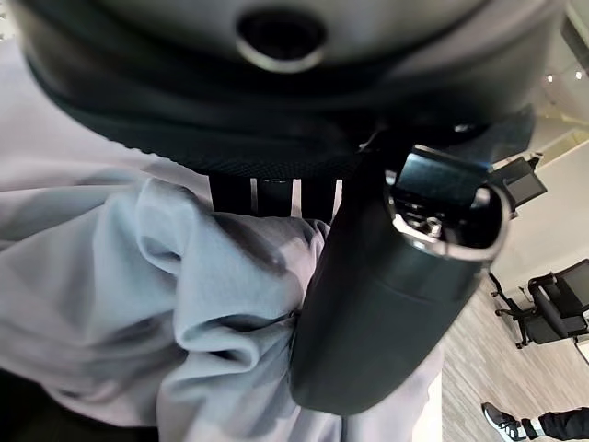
The photo places point x=445, y=201 at a depth of 6.2 centimeters.
As the crow flies, point x=496, y=96 to point x=445, y=201 is 2.2 centimeters.
Looking at point x=7, y=120 and point x=283, y=157, the camera sits closer to point x=283, y=157.
